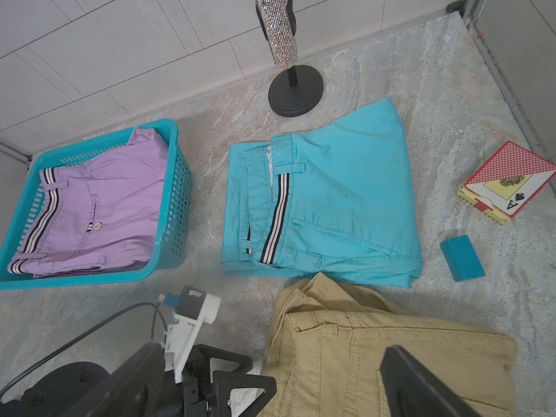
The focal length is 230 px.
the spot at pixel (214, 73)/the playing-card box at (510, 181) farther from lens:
The spot at pixel (214, 73).
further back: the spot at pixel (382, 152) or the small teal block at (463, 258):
The spot at pixel (382, 152).
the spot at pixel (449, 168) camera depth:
36.6 cm.
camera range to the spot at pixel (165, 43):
48.1 cm.
